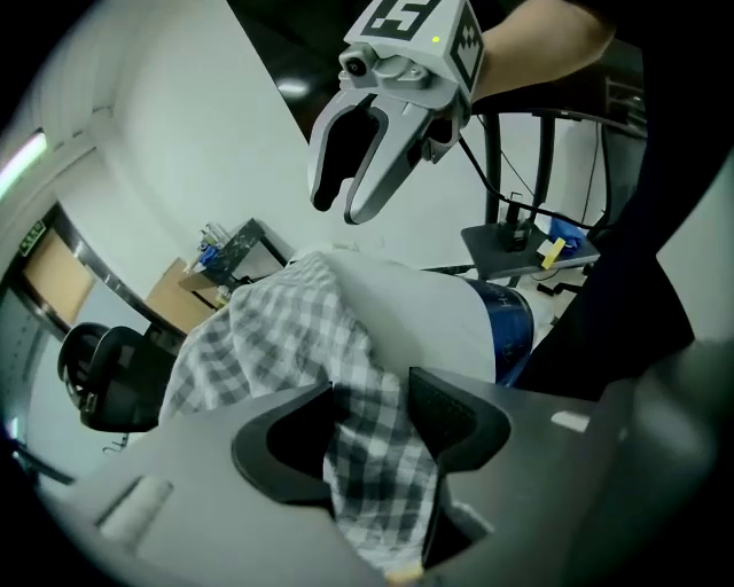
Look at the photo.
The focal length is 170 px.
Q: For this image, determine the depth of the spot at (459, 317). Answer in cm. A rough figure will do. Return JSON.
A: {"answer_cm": 13}
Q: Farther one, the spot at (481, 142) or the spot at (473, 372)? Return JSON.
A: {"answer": "spot at (481, 142)"}
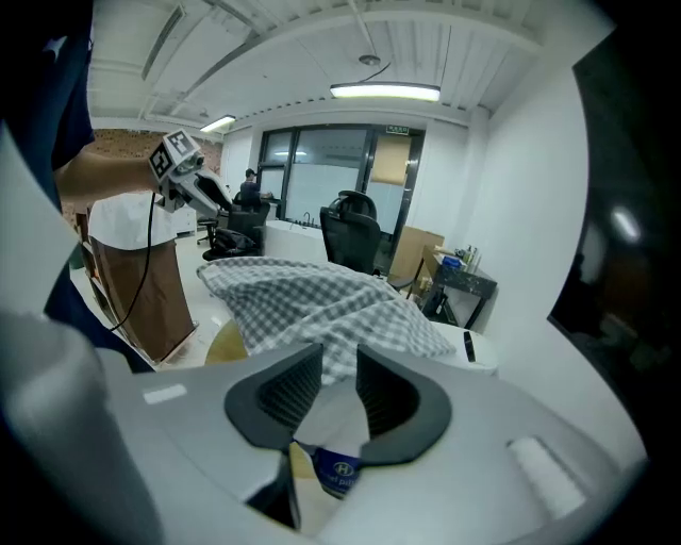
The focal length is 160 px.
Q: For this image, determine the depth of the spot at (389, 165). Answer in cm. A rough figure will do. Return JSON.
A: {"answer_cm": 241}
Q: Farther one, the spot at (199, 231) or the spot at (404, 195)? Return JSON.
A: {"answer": "spot at (199, 231)"}
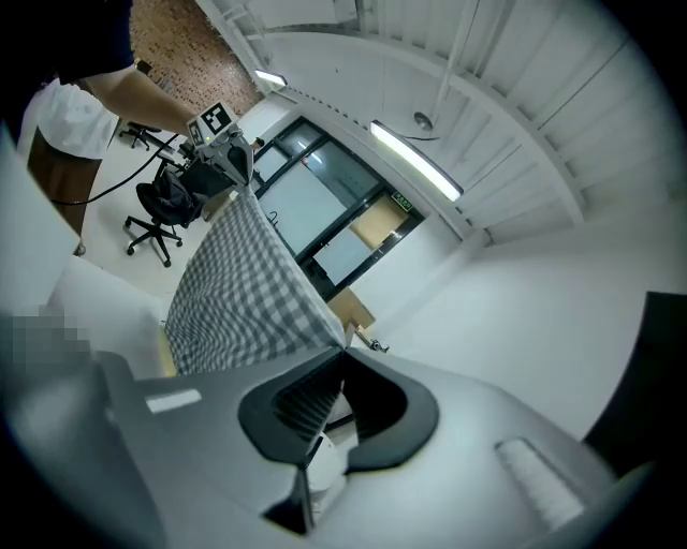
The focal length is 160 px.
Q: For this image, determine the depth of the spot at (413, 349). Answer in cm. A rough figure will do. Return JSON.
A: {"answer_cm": 129}
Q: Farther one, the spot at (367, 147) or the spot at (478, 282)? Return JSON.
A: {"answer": "spot at (367, 147)"}
